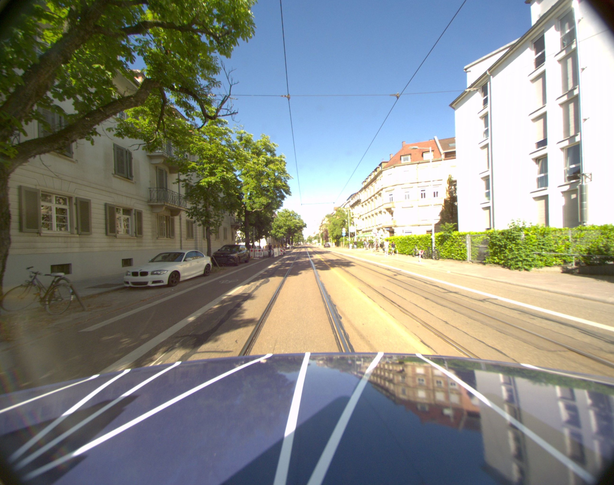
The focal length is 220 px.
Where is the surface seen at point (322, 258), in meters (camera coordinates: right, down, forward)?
(1.41, 1.28, 20.66)

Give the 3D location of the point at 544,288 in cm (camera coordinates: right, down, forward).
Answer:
(779, 142, 709)

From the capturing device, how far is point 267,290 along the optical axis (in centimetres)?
764

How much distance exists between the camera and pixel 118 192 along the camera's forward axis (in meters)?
11.9

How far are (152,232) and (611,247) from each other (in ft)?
81.9

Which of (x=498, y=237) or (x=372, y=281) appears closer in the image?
(x=372, y=281)

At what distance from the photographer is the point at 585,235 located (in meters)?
10.1

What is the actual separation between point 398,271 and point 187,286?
31.9 feet

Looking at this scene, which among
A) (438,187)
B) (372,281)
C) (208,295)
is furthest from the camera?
(438,187)

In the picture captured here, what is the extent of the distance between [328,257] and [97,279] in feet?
55.1

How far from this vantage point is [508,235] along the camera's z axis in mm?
10583

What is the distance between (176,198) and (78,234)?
327 inches

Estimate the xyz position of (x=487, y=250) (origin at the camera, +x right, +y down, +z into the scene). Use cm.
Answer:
(958, 28, 1154)

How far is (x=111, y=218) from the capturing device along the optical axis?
11.3 m

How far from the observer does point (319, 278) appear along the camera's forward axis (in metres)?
9.67

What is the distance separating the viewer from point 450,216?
1315 inches

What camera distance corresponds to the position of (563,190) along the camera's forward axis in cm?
1315

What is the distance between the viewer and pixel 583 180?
12.0 metres

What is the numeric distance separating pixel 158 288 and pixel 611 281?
16.2 metres

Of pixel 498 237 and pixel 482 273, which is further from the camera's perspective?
pixel 498 237

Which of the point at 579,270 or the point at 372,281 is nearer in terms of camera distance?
the point at 372,281

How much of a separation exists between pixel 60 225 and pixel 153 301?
276 inches

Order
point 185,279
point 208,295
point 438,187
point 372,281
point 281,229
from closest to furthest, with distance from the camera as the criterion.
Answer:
1. point 208,295
2. point 372,281
3. point 185,279
4. point 438,187
5. point 281,229
